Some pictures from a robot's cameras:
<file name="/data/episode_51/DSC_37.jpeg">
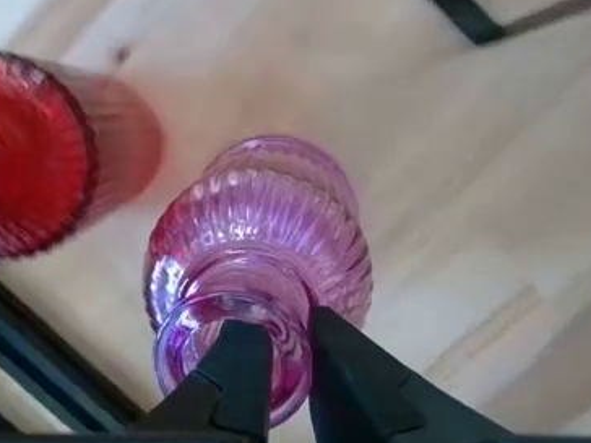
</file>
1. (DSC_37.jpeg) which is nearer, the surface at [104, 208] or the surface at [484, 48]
The surface at [104, 208]
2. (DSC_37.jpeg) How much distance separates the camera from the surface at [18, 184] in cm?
~12.3 cm
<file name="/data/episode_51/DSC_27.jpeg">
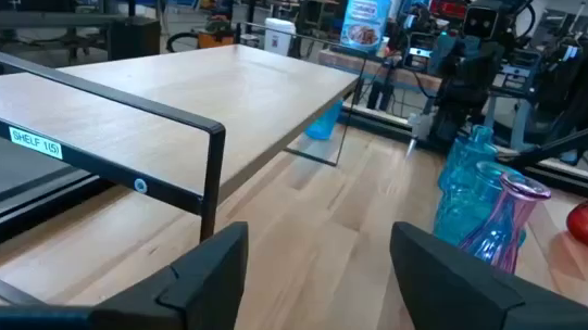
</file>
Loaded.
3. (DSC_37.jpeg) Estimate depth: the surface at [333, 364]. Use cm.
~8.5 cm
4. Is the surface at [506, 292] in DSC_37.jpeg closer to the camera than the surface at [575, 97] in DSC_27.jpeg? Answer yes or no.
Yes
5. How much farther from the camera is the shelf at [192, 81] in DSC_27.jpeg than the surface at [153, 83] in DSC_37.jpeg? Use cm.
9.9 cm
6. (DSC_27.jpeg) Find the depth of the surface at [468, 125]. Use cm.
~71.3 cm
